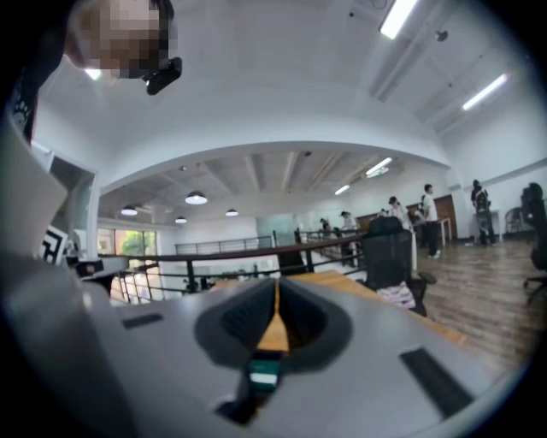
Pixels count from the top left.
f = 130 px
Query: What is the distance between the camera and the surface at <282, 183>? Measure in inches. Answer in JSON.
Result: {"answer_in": 237.2}
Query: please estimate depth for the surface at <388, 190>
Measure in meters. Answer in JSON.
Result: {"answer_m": 4.089}
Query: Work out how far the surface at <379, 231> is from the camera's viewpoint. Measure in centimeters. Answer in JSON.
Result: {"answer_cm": 105.1}
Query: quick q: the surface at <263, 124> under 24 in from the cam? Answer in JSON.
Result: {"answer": false}
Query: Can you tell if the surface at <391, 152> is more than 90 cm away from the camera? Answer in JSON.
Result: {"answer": true}
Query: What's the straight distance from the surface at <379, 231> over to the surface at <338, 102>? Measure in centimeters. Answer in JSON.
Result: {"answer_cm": 208.1}
